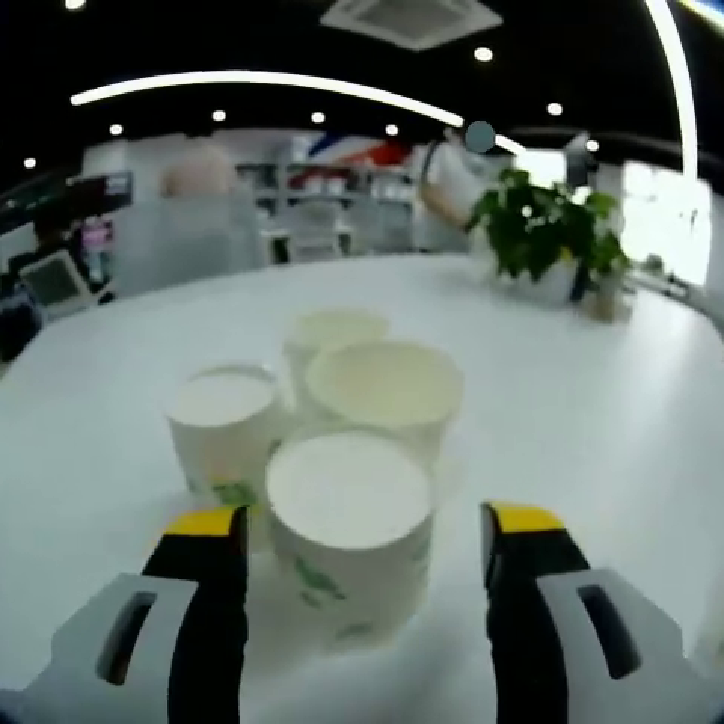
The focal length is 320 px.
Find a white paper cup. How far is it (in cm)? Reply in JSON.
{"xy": [401, 388], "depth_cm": 15.3}
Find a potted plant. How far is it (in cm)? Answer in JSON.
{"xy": [542, 233], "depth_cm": 51.3}
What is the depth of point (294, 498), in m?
0.087
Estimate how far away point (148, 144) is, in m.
3.035
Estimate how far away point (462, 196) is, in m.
1.219
